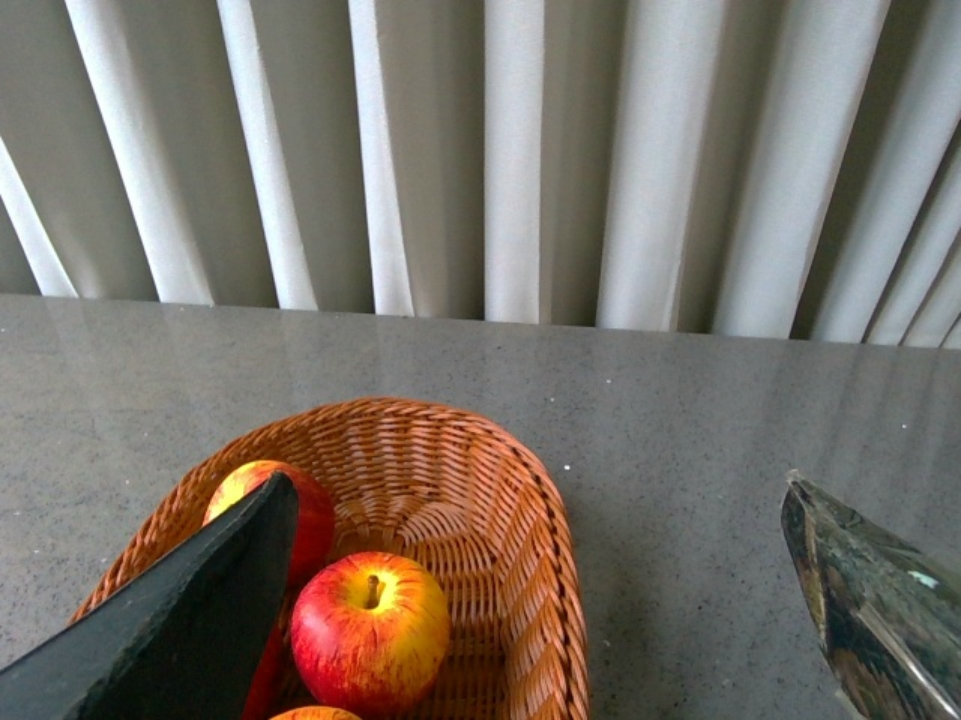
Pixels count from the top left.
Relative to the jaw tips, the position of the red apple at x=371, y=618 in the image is lower.
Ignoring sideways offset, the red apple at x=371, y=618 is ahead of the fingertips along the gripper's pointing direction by 9.5 cm.
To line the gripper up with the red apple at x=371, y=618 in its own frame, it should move 5.6 cm to the left and 15.6 cm down.
